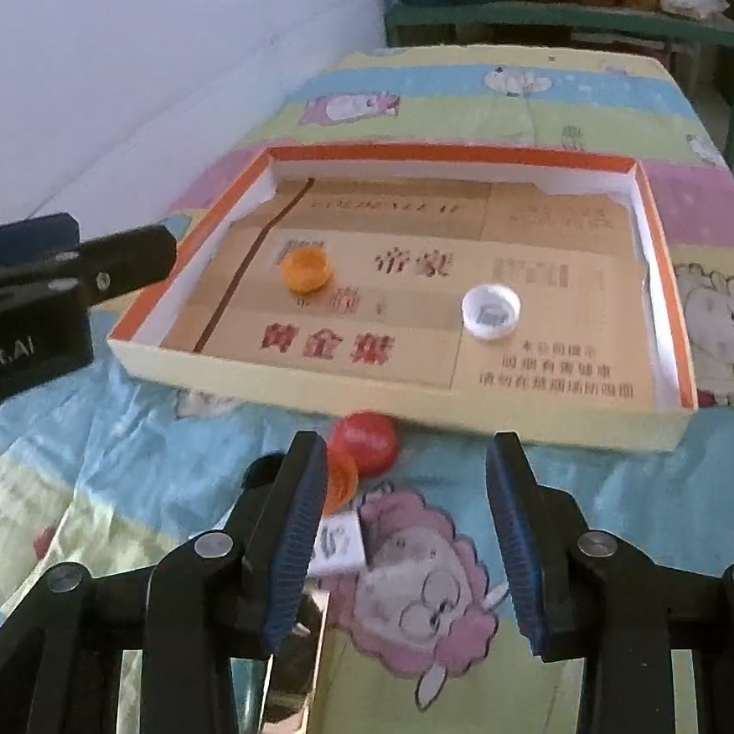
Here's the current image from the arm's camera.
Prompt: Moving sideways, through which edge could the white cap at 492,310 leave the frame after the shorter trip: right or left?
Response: Right

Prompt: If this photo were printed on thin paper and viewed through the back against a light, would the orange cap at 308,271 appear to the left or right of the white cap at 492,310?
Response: Right

